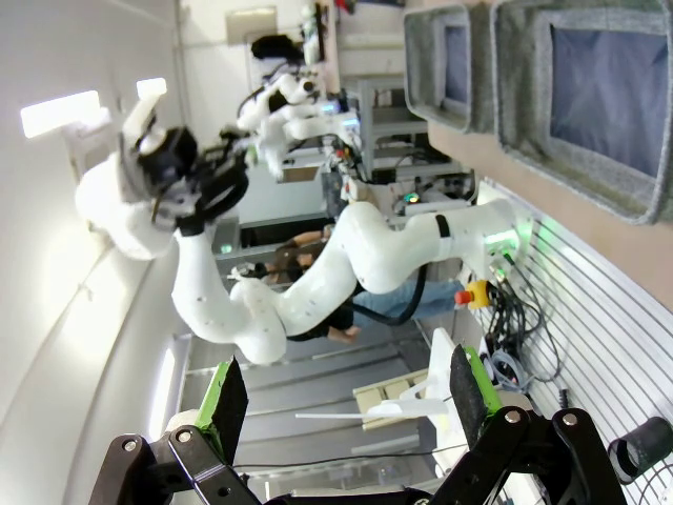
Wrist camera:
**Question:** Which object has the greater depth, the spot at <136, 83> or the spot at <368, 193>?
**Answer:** The spot at <136, 83>

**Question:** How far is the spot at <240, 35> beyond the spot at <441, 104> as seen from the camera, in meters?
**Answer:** Around 4.13 m

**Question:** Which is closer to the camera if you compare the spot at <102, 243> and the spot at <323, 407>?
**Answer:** The spot at <102, 243>

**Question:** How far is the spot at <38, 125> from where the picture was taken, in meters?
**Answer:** Around 1.61 m

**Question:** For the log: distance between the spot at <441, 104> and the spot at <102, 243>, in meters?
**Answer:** Around 2.35 m

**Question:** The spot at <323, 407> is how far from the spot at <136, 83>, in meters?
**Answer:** Around 3.64 m

